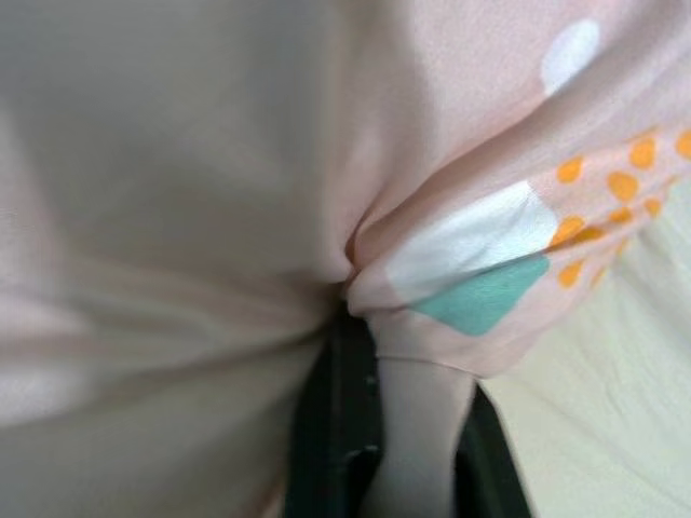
> What depth does the camera see the pillow at pixel column 431, row 281 at?
A: 76 mm B: 53 mm
A
> Distance from camera to the point at column 540, row 200: does it exceed 60 mm?
A: No B: Yes
B
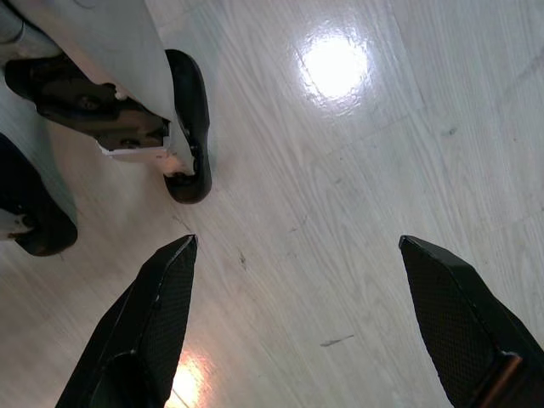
> What depth does the camera see the floor at pixel column 357, row 153 at?
A: 476 mm B: 1806 mm C: 927 mm D: 3518 mm
A
> Distance from camera to the point at column 70, row 313: does it exceed 1100 mm?
A: No B: Yes
A
